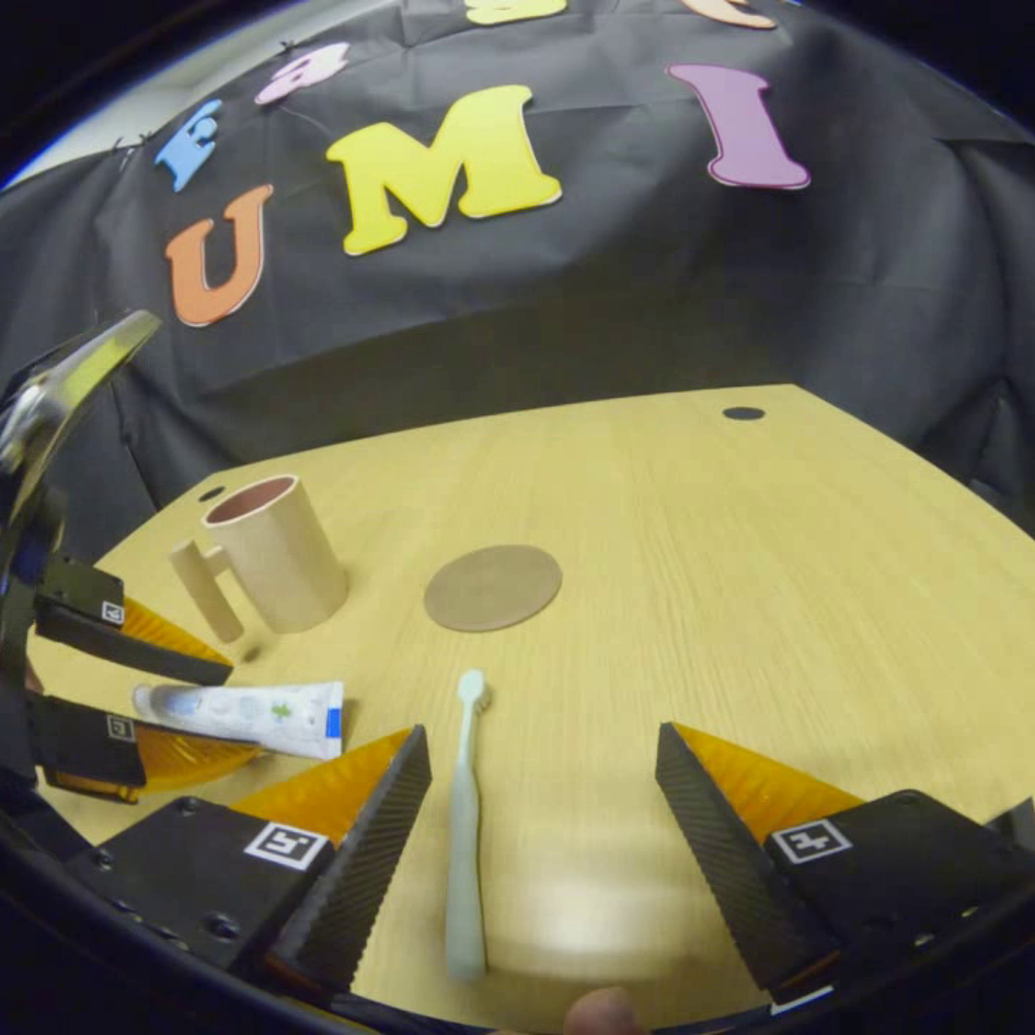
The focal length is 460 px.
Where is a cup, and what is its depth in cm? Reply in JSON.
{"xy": [262, 526], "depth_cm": 23.7}
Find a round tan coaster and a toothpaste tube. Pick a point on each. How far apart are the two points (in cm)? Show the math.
Round tan coaster: at (492, 587), depth ≈ 28.8 cm
Toothpaste tube: at (288, 716), depth ≈ 18.4 cm
Difference across the image ≈ 11.2 cm
Depth difference = 28.8 - 18.4 = 10.4 cm
Straight-line distance = √(difference across the image² + depth difference²) = √(11.2² + 10.4²) = 15.3 cm
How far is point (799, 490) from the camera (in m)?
0.33
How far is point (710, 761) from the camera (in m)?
0.11
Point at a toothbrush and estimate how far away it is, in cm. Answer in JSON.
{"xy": [473, 677], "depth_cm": 20.8}
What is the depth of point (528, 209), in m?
0.49
